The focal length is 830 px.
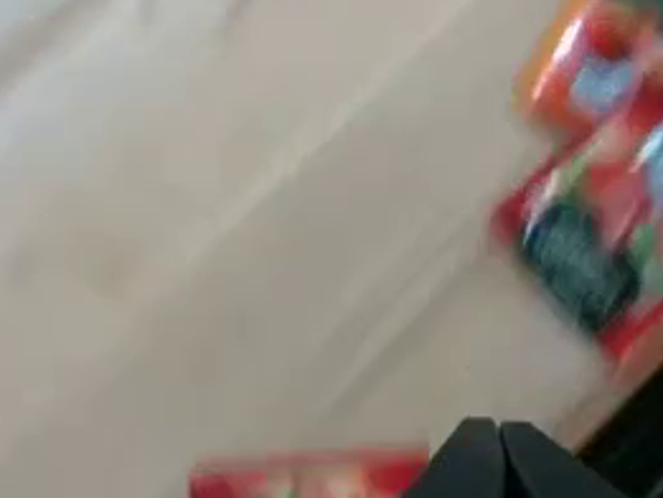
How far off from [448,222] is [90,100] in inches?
5.00

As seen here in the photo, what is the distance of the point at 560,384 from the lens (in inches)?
10.33

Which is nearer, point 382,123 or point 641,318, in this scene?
point 641,318

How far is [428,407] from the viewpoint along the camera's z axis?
10.41 inches

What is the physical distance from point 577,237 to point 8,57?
0.20 metres

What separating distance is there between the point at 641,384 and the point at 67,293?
0.18m

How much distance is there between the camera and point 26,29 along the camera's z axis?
29.9 centimetres

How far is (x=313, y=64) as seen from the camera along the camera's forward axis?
28.9cm

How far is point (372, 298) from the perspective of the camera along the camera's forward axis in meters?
0.27

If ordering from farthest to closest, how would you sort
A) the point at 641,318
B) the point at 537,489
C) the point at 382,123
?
1. the point at 382,123
2. the point at 641,318
3. the point at 537,489

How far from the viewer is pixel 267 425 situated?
0.27m

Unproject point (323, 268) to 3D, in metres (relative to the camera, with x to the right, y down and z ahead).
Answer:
(-0.002, 0.007, 0.276)

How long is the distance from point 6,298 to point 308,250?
9.9 cm

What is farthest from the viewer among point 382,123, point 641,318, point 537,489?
point 382,123

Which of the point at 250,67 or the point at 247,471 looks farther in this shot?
the point at 250,67

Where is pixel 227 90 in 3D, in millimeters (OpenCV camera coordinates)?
(-34, -53, 290)

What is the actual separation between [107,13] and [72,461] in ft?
0.49

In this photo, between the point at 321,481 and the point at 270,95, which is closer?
the point at 321,481

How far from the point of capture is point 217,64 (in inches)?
11.50

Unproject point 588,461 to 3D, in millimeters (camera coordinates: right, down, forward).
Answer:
(62, 51, 190)

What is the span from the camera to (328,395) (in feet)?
0.88

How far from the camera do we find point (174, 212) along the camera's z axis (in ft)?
0.93

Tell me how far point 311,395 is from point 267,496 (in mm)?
35
